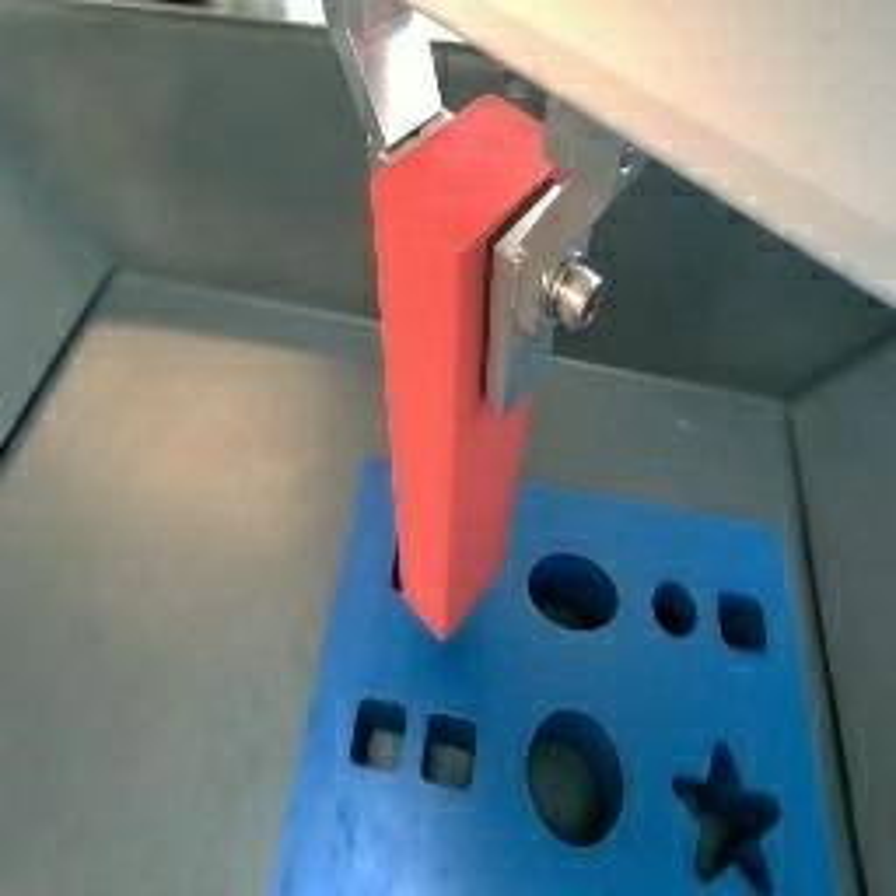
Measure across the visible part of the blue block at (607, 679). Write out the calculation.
Physical span ≈ 22.8 cm
Edge pixels: (320, 679), (803, 679)
Span in the image = 803 − 320 = 483 px
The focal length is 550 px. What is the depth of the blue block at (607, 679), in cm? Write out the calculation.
Distance = focal length × physical span / span in the image = 550 × 22.8 / 483 = 26.0 cm
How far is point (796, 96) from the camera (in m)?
0.061
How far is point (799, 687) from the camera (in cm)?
25.4
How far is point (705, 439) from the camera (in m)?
0.376
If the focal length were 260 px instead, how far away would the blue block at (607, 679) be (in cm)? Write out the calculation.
Distance = focal length × physical span / span in the image = 260 × 22.8 / 483 = 12.3 cm
